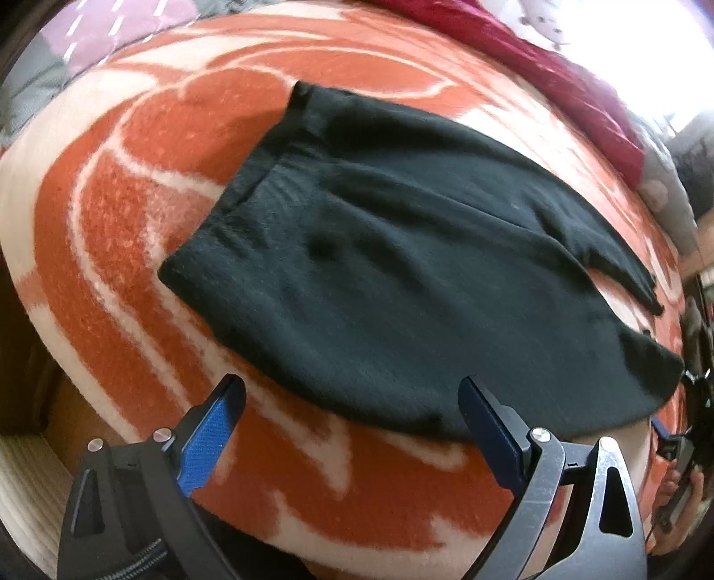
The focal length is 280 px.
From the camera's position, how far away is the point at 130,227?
133 millimetres

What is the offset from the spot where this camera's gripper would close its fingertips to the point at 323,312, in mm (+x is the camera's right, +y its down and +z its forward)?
(-12, -30, 1)

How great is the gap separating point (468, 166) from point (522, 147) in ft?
0.599

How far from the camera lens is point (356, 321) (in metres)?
0.136

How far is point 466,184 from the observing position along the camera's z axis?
0.681ft

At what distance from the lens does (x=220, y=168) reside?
16.2 cm

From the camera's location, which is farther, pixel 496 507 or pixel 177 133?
pixel 177 133

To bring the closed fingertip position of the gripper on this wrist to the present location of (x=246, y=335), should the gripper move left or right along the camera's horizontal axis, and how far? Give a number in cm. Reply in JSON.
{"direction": "left", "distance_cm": 3.8}

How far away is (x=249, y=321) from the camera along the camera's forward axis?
0.098m

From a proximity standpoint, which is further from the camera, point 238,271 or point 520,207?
point 520,207

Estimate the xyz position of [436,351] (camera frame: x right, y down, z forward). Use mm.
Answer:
(47, 27, 143)

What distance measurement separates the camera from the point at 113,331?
116mm

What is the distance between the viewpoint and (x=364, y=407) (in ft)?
0.364

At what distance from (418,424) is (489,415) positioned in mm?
46

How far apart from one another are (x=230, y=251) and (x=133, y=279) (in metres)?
0.081

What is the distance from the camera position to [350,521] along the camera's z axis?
117 mm

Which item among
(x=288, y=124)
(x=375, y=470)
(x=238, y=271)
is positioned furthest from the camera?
(x=288, y=124)

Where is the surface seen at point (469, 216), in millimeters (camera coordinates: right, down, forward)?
(87, -62, 183)

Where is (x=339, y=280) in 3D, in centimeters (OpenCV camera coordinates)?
(-0.5, -1.1, 14.1)

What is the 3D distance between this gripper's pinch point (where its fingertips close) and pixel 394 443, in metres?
0.046

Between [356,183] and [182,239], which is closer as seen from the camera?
[182,239]

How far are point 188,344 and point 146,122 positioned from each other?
0.220m

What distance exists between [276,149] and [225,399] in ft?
0.489

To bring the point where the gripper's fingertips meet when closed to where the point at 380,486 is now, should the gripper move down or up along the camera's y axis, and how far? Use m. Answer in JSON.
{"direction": "down", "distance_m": 0.064}

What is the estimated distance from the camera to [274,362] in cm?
9.9

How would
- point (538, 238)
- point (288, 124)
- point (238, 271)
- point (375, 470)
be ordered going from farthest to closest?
1. point (538, 238)
2. point (288, 124)
3. point (375, 470)
4. point (238, 271)
